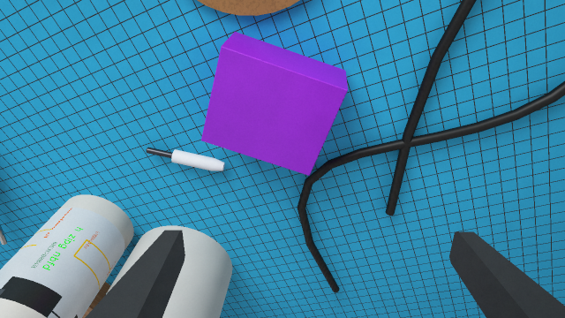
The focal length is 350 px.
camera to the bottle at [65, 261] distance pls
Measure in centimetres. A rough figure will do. It's roughly 22 centimetres from the lens.
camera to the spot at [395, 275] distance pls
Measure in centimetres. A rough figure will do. It's roughly 28 centimetres from the lens.
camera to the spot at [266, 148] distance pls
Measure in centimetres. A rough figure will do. It's roughly 19 centimetres from the lens.
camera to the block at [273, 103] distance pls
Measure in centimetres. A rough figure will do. It's roughly 18 centimetres from the lens.
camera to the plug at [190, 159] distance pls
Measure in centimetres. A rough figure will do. It's roughly 23 centimetres from the lens.
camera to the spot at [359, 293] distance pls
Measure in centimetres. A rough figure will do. It's roughly 29 centimetres from the lens.
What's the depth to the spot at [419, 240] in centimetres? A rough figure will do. It's roughly 25 centimetres from the lens.
